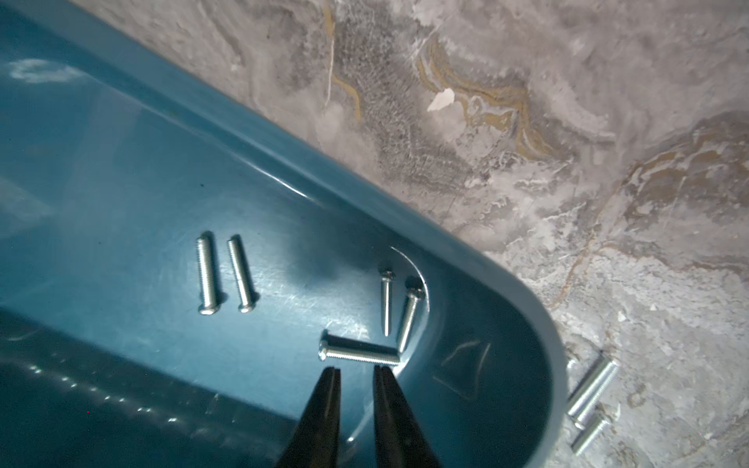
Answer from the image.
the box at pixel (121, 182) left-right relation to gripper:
left
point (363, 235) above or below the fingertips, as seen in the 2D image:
above
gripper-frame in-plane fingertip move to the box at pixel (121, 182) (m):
left: 0.102, up: 0.056
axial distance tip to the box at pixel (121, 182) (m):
0.044
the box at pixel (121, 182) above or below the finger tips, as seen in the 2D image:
above
